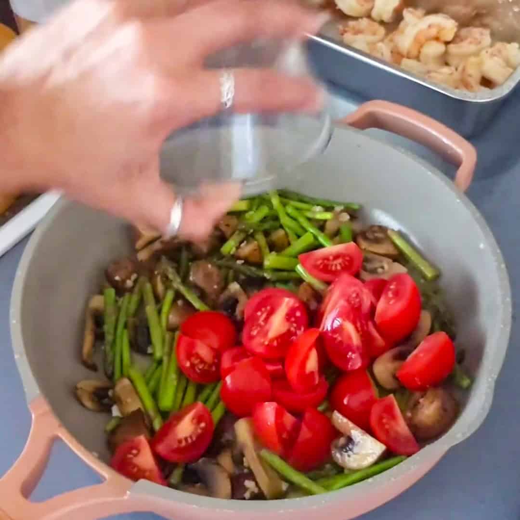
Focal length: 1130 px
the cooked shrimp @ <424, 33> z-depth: 73.3 cm.
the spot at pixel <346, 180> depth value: 68.9 cm.
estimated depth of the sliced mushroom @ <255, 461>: 58.7 cm.
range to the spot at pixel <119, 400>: 62.5 cm.
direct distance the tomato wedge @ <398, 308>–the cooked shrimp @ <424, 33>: 21.2 cm.
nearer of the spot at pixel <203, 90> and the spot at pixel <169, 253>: The spot at pixel <203, 90>.
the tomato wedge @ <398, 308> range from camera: 61.5 cm.
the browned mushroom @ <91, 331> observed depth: 64.9 cm.
